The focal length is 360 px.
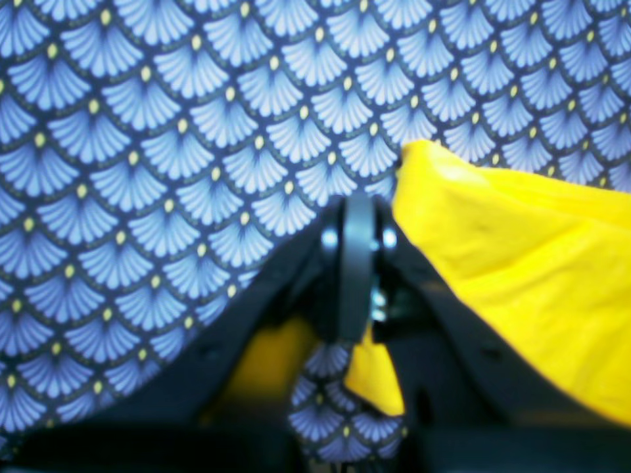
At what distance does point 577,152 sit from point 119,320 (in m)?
0.285

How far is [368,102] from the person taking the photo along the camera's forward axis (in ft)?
0.640

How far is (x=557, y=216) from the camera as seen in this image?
17.7cm

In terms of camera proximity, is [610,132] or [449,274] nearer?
[449,274]

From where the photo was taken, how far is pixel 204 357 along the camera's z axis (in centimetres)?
6.3

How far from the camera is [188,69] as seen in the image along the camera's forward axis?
18.4 centimetres

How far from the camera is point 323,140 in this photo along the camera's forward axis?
0.195 meters

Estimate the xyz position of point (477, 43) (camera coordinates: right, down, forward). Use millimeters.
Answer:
(93, -111, 197)

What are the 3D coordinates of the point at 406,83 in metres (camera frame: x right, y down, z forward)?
(0.051, -0.085, 0.196)

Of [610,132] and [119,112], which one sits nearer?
[119,112]

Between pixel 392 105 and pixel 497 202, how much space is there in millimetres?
79

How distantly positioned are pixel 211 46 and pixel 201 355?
6.65 inches

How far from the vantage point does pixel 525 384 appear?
0.178 feet

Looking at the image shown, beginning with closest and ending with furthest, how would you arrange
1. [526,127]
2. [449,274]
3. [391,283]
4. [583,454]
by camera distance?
[583,454] < [391,283] < [449,274] < [526,127]

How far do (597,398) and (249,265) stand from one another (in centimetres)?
21.0

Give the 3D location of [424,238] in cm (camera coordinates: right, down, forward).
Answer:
(5.5, 0.1, 17.4)

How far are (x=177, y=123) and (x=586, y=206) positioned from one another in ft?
0.761

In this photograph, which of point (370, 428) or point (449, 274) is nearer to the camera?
point (449, 274)

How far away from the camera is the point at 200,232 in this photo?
19.4cm

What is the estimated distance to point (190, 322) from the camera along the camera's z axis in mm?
199

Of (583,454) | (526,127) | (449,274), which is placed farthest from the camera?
(526,127)

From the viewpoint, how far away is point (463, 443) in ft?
0.124

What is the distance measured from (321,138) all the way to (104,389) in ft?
0.579
